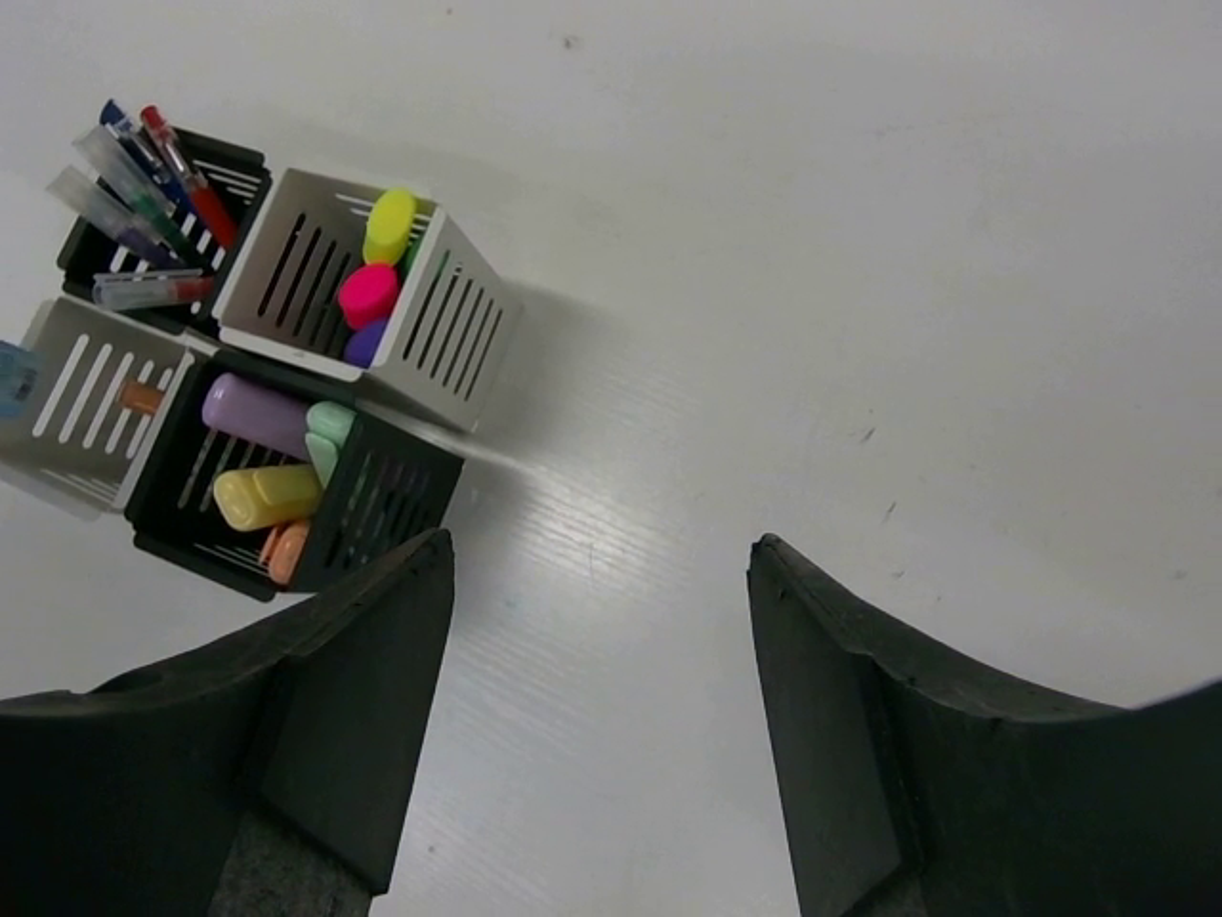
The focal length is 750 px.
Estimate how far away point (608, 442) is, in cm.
37.5
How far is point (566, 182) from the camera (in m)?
0.408
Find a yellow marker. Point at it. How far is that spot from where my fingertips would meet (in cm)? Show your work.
Where the fingertips would meet: at (598, 549), depth ≈ 14.9 cm
Yellow marker: at (256, 497), depth ≈ 27.8 cm
Ahead = object depth − fingertip depth = 27.8 − 14.9 = 12.9 cm
Right of the fingertips ≈ -13.2 cm
Down from the fingertips ≈ -0.2 cm
Total distance = √(ahead² + right² + down²) = √(12.9² + (-13.2)² + (-0.2)²) = 18.5 cm
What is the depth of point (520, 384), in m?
0.389
